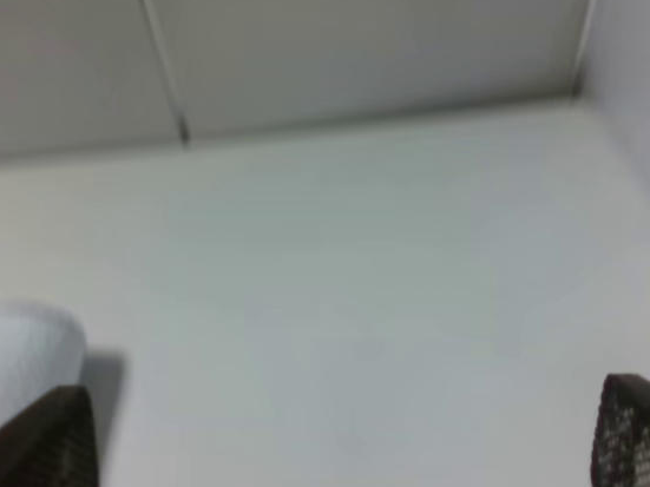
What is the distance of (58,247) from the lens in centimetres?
62.7

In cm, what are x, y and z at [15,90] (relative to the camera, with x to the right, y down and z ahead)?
(-28.4, -14.1, 66.7)

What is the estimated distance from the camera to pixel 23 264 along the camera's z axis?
61.4cm

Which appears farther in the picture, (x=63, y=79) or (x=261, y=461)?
(x=63, y=79)

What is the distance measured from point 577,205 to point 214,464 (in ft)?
1.232

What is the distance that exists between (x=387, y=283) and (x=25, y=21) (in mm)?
378

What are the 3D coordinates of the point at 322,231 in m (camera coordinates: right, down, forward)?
(-0.002, -0.010, 0.624)

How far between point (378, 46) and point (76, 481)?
61.7 cm

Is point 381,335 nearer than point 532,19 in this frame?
Yes

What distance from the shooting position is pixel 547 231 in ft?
2.007

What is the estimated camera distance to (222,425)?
1.649ft

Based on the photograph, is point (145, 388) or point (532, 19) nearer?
point (145, 388)

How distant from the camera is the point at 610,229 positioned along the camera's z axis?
611mm

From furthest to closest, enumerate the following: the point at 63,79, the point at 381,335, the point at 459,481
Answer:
the point at 63,79, the point at 381,335, the point at 459,481

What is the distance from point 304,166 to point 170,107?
0.473ft

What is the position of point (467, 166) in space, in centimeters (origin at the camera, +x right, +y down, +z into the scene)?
(13.3, -7.1, 67.1)

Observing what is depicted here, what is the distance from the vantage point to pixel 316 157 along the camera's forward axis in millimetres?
693

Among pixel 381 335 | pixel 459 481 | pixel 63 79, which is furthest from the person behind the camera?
pixel 63 79

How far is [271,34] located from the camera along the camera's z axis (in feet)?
2.136

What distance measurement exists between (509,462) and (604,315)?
5.87 inches

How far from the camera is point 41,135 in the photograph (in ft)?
2.325

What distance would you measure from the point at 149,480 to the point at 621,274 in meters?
0.390

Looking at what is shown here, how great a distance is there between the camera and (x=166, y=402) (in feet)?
1.696
